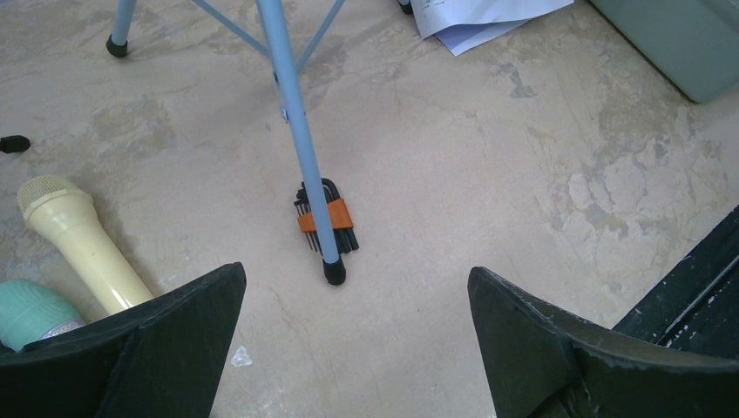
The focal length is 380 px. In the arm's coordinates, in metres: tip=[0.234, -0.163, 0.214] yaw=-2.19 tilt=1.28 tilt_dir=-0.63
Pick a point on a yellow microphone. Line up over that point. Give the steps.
Yellow microphone: at (60, 215)
Going straight down, the gripper lands at: (355, 335)
Error right in the image ~ -0.252 m
Error up in the image ~ 0.088 m
Image right, in the arm's axes = (cos(yaw), sin(yaw)) = (cos(-2.19), sin(-2.19)) = (-0.580, -0.814)
Image up, in the arm's axes = (-sin(yaw), cos(yaw)) = (0.814, -0.580)
Move = error right * image right + error up * image up = -0.252 * (-0.580, -0.814) + 0.088 * (0.814, -0.580) = (0.218, 0.154) m
New position = tip + move = (0.234, -0.163) + (0.218, 0.154) = (0.452, -0.009) m
Distance to move = sqrt(0.218**2 + 0.154**2) = 0.267 m
Lined up before the move (within 0.02 m)? 0.267 >= 0.02, so no
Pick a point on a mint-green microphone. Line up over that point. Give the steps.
Mint-green microphone: at (39, 315)
Going straight down, the gripper lands at: (355, 335)
Error right in the image ~ -0.243 m
Error up in the image ~ 0.006 m
Image right, in the arm's axes = (cos(yaw), sin(yaw)) = (cos(-2.19), sin(-2.19)) = (-0.580, -0.814)
Image up, in the arm's axes = (-sin(yaw), cos(yaw)) = (0.814, -0.580)
Move = error right * image right + error up * image up = -0.243 * (-0.580, -0.814) + 0.006 * (0.814, -0.580) = (0.146, 0.194) m
New position = tip + move = (0.234, -0.163) + (0.146, 0.194) = (0.380, 0.031) m
Distance to move = sqrt(0.146**2 + 0.194**2) = 0.243 m
Lined up before the move (within 0.02 m)? 0.243 >= 0.02, so no
